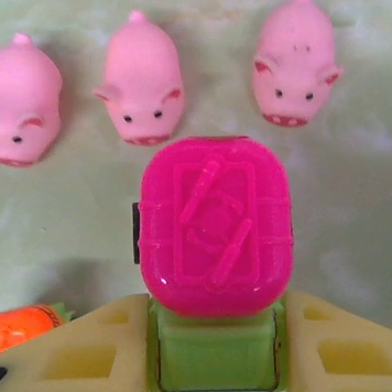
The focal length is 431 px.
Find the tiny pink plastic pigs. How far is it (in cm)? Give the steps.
Position in the image: (141, 82)
Opposite edges: (114, 34), (172, 132)
Size in pixels = sqrt((172 - 114)^2 + (132 - 34)^2) = 114 px
Physical size ≈ 4.4 cm
Distance = focal length * physical size / size in pixels = 431 * 4.4 / 114 = 16.6 cm
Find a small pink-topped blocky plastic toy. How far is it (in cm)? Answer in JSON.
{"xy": [217, 226], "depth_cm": 6.8}
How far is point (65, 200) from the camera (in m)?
0.174
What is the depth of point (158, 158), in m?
0.073
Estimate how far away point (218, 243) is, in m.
0.068
